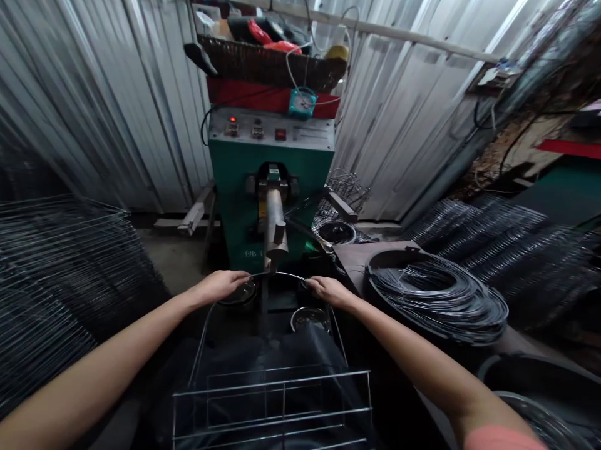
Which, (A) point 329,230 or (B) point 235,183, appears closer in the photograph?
(B) point 235,183

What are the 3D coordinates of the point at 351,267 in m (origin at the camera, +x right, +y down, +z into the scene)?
(0.200, 0.224, 0.779)

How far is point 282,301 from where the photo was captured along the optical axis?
1076 millimetres

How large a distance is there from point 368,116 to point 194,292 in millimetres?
1301

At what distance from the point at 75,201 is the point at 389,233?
6.595 ft

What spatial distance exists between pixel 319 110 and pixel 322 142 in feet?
0.511

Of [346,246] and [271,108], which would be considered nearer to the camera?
[271,108]

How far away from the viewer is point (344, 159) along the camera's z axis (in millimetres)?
1257

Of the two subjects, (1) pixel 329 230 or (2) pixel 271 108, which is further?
(1) pixel 329 230

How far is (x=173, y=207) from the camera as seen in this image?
1366 millimetres

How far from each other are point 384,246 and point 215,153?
34.33 inches

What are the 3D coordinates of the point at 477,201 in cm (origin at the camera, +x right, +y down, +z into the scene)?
(130.9, -23.3, 150.5)

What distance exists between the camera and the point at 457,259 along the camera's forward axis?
53.22 inches

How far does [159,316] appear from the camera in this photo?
0.266 metres

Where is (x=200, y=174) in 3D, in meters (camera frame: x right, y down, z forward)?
(-0.608, -0.407, 1.202)

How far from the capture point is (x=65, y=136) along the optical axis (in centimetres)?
94.9

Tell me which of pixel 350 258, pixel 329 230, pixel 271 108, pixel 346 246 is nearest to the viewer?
pixel 271 108

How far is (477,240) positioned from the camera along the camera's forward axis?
52.46 inches

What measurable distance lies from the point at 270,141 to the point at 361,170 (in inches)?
37.04

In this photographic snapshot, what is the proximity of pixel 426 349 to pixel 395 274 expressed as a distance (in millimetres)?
474

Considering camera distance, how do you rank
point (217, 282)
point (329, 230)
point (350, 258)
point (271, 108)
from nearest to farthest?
point (217, 282)
point (271, 108)
point (350, 258)
point (329, 230)

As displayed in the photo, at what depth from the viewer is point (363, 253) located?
89.1cm

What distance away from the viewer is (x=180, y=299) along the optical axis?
0.989 ft
